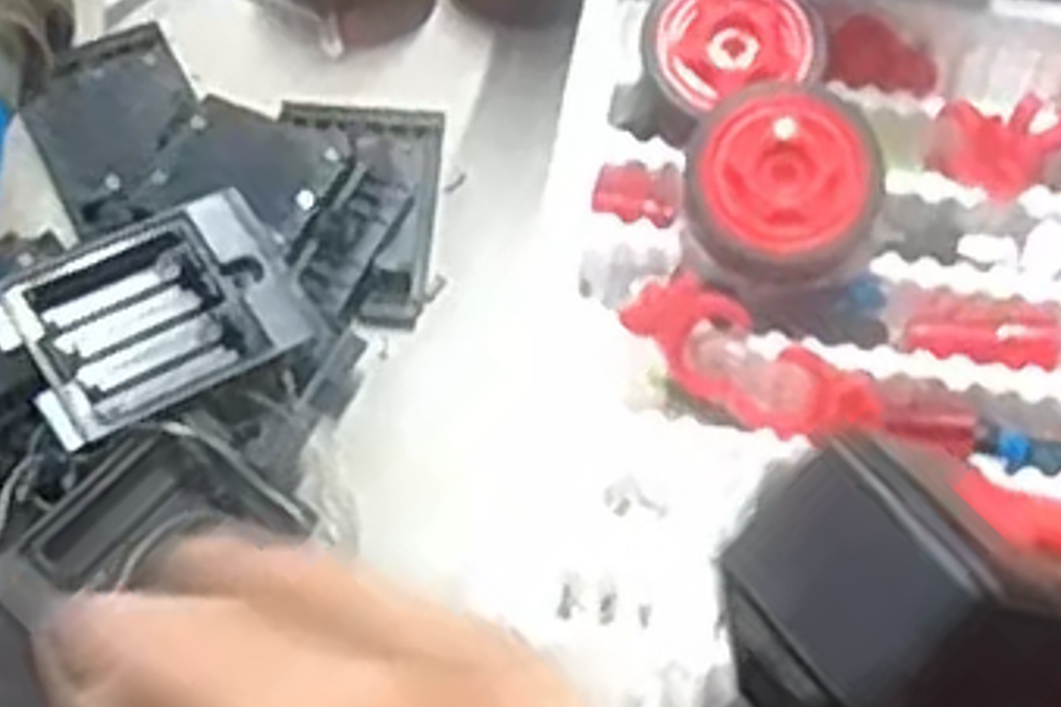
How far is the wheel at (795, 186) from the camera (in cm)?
52.2
